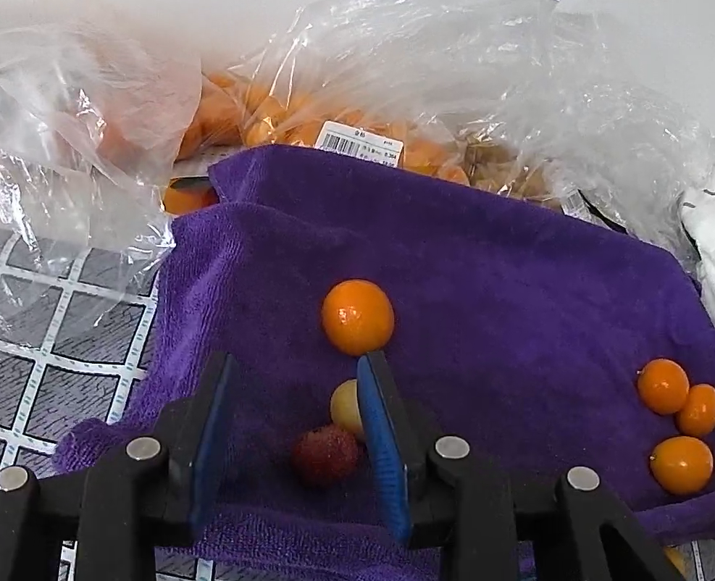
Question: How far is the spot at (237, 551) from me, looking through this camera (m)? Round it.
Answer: It's roughly 0.11 m from the lens.

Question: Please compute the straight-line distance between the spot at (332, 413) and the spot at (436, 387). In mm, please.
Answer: Close to 59 mm.

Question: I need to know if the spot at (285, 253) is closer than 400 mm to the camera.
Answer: Yes

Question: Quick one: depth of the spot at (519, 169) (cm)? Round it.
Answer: I'd estimate 31 cm.

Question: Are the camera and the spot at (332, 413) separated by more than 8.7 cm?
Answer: Yes

